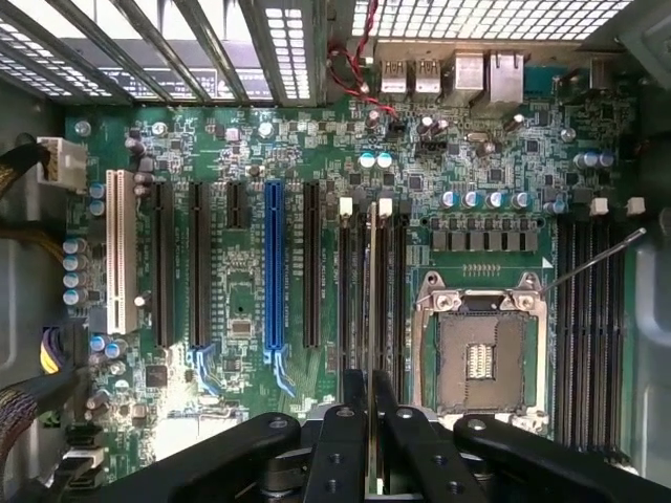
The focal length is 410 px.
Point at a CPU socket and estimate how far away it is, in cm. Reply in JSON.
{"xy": [481, 357], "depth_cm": 23.3}
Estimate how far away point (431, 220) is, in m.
0.23
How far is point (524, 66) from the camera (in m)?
0.22
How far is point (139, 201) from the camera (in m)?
0.23
